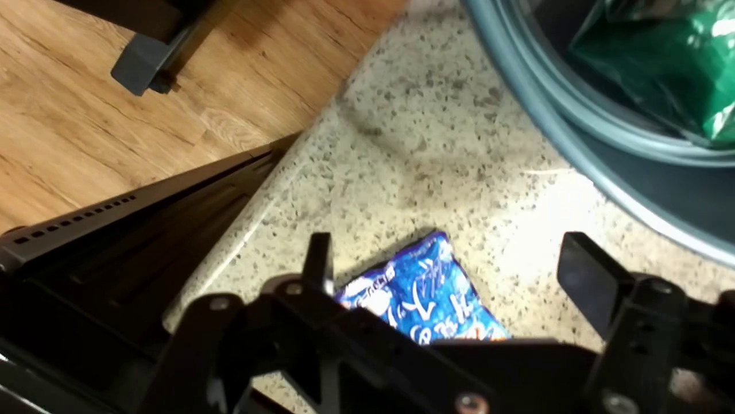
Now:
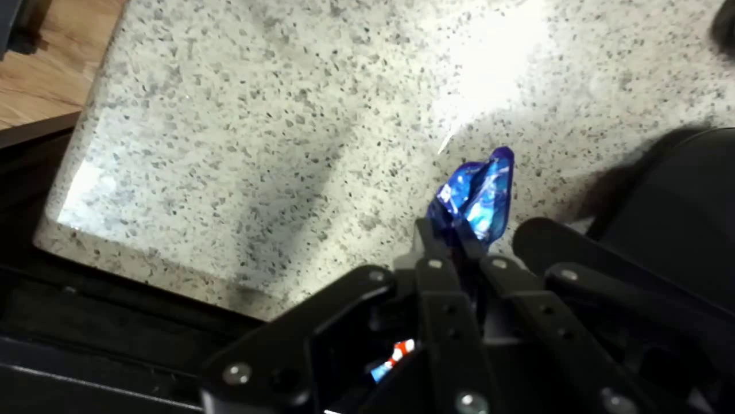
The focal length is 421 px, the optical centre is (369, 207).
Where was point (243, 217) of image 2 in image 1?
hidden
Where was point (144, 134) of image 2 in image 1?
[284, 251]
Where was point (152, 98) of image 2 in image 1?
[300, 222]
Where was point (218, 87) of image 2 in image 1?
[359, 223]
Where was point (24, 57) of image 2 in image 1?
[158, 95]
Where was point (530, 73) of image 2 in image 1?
[659, 262]
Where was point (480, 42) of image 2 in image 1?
[613, 225]
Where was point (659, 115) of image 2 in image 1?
out of view
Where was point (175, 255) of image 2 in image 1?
hidden
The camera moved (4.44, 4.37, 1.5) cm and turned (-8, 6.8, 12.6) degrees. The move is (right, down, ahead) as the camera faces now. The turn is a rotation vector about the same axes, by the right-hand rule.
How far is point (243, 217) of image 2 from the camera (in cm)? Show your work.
Match in image 1: hidden, so can't triangulate
Depth by eye ≈ 24.8 cm
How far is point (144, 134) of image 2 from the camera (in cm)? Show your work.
Match in image 1: (284, 251)
Lens distortion: small
Corrected for the turn = (284, 251) rotated by (8, -6.8, -12.6) degrees = (237, 216)
Disparity in x = 237 − 144 = 93 px
Pixels from centre = 237 − 369 = -132 px
Depth = (focal length × move right − pixels from centre × move ahead) ÷ disparity = (421 × 4.44 − (-132) × 1.5) ÷ 93 = (1869.24 − (-198)) ÷ 93 = 2067.24 ÷ 93 = 22.2 cm
